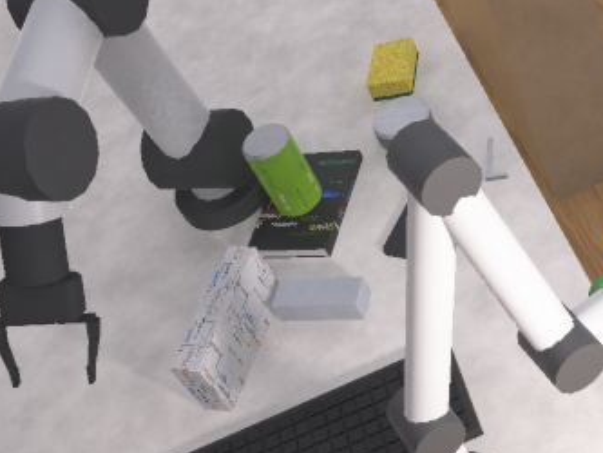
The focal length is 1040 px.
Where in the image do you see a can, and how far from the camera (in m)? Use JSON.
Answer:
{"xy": [281, 169], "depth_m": 1.357}

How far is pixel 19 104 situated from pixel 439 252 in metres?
0.509

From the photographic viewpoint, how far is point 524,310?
82.3 cm

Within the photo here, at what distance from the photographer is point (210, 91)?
5.658 feet

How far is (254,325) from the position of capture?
4.297ft

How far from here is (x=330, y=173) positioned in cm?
145.5

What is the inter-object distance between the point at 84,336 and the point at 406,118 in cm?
52.7

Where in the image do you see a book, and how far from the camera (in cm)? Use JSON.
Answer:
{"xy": [319, 220], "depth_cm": 140.3}

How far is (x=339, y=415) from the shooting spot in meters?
1.184

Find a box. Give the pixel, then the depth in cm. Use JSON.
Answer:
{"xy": [227, 330], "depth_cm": 126.0}

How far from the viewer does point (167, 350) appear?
1.383 m

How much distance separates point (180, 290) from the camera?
1446mm

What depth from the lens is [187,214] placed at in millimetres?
1492

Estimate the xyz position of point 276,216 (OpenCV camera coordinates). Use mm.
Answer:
(-34, -14, 1441)

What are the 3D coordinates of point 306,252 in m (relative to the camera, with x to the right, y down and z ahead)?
(0.008, 0.034, 1.386)
